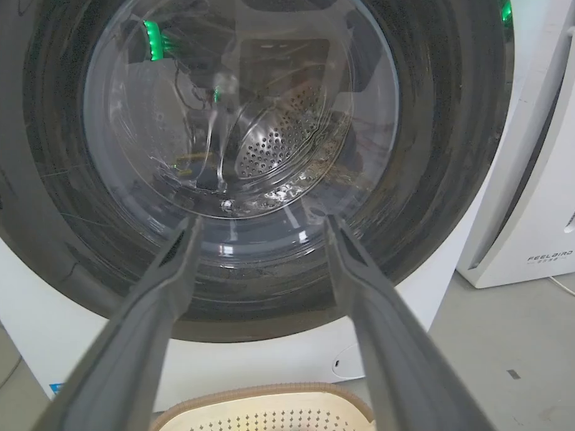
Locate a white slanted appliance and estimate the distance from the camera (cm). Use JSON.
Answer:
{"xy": [559, 177], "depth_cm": 62.9}

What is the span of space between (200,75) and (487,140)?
0.286m

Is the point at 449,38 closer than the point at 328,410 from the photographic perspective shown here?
Yes

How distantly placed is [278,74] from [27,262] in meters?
0.303

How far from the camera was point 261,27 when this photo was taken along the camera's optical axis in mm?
262

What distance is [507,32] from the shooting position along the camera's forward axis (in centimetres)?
25.2

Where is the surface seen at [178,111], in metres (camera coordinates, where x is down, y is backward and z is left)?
(-0.103, -0.292, 0.109)

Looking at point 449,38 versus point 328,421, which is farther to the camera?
point 328,421

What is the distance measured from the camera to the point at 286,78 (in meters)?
0.298

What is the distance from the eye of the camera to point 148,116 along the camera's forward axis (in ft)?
0.934

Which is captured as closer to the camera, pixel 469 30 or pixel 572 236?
pixel 469 30

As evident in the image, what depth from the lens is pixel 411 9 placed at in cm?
24.8

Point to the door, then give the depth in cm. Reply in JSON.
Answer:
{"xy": [260, 220], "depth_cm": 37.3}

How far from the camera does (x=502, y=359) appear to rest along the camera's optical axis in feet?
2.119

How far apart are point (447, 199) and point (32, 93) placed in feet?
1.307

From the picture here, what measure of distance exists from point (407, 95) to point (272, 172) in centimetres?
16.1

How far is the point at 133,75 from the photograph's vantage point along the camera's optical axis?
0.261m

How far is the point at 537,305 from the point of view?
0.774 metres

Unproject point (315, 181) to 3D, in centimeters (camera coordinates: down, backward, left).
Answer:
(-4.1, -36.8, -3.3)
